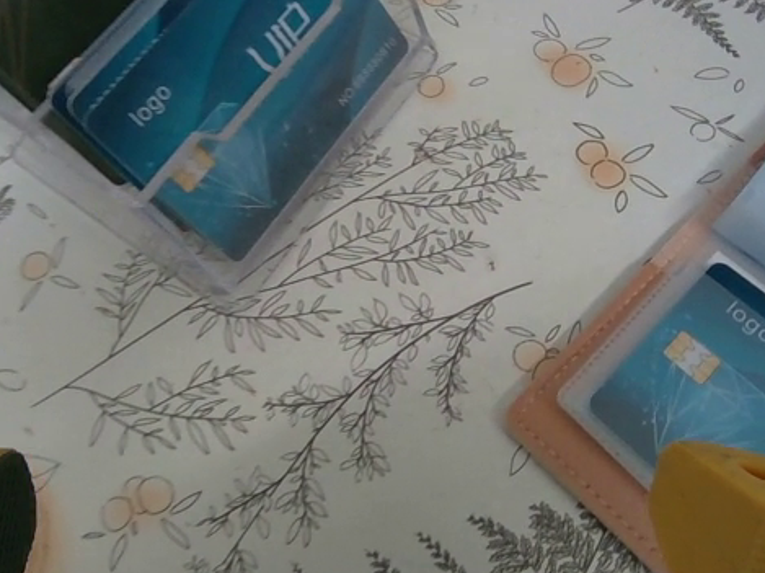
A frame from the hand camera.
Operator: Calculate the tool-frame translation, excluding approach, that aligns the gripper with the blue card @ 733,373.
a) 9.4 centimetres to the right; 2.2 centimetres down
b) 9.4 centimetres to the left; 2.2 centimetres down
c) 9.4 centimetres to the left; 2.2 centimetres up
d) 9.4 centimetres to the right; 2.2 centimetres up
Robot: a) 9.4 centimetres to the right; 2.2 centimetres down
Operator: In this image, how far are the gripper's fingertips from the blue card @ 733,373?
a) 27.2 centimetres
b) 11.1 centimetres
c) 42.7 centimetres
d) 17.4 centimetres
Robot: b) 11.1 centimetres
